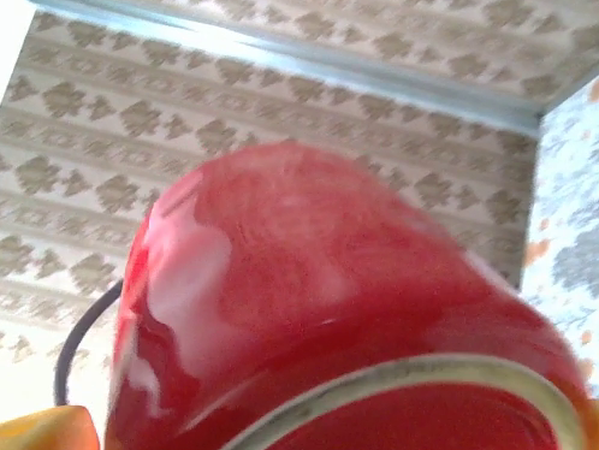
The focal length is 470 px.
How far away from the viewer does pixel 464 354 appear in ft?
0.210

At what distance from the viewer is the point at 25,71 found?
33.53 inches

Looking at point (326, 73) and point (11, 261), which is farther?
point (326, 73)

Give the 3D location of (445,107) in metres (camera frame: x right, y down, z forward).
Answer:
(0.276, -0.221, 0.879)

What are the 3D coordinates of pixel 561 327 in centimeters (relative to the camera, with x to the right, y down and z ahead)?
(36.0, 14.1, 61.8)

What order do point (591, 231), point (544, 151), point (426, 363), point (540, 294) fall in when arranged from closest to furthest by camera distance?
point (426, 363)
point (591, 231)
point (540, 294)
point (544, 151)

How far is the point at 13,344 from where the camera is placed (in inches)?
30.00

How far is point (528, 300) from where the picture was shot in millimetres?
718

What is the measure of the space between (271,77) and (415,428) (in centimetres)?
87.1

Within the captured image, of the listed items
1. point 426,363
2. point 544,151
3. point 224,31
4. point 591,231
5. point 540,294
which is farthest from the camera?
point 224,31

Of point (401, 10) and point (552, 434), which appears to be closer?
point (552, 434)

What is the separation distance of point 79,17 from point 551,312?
0.934m

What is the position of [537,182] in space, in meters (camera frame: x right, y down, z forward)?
(0.407, -0.073, 0.782)

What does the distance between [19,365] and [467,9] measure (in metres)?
0.878

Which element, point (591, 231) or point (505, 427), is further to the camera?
point (591, 231)

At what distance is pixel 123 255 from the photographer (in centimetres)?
80.3

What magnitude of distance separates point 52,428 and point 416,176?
83.2 cm

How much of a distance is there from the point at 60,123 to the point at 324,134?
1.507ft

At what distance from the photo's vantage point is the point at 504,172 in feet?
2.866

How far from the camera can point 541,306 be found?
678 millimetres

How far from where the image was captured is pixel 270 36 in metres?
0.855

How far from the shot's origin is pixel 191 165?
84.2 centimetres

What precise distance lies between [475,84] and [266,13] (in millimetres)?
393
